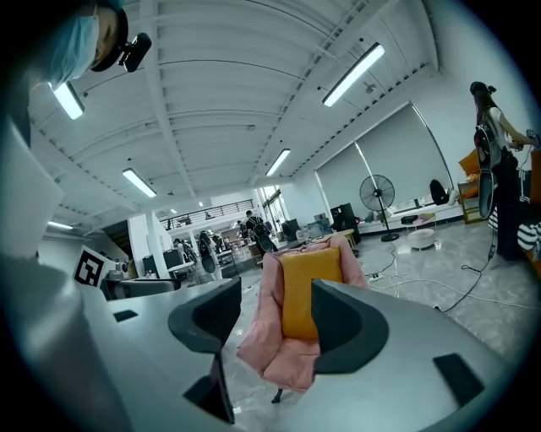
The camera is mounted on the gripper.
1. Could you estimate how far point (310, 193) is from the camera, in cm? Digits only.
470.3
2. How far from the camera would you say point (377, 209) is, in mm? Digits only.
2372
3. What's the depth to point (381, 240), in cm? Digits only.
233.4
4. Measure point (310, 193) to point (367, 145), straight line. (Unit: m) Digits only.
2.529
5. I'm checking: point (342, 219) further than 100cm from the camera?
Yep
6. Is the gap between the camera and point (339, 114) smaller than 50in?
Nope
